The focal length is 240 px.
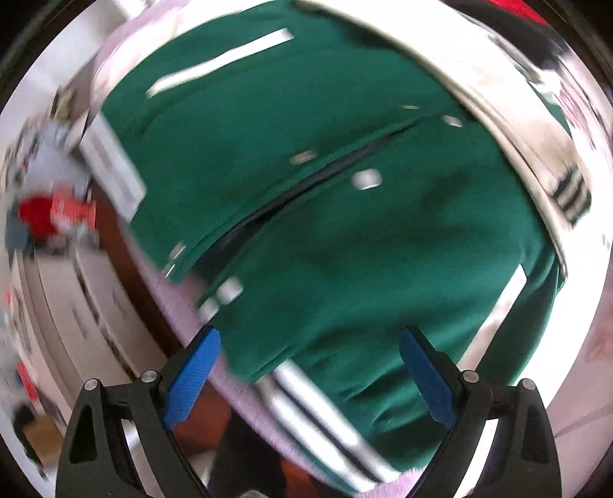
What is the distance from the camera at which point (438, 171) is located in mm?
144

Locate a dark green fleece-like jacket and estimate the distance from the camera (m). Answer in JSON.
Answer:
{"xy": [325, 184], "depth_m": 0.141}

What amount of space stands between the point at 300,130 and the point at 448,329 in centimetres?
17.0

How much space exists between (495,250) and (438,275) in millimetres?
63

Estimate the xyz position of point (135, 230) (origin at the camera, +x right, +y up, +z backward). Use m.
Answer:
(-0.132, 0.022, -0.143)

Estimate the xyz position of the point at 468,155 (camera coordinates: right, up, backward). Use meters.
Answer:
(0.135, 0.087, -0.148)

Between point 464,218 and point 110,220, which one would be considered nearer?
point 464,218

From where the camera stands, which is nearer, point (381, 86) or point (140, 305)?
point (381, 86)

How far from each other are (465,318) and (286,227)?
0.13 meters

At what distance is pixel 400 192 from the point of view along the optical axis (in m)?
0.14

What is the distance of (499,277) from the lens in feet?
0.45

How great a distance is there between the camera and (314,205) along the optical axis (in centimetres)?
13.7

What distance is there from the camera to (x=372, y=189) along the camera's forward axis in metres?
0.14

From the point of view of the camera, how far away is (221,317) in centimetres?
13.2

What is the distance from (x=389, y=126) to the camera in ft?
0.51

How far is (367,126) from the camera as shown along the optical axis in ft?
0.50

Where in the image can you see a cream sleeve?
(510, 126)

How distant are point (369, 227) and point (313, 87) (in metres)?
0.14

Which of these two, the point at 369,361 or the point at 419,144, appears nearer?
the point at 369,361
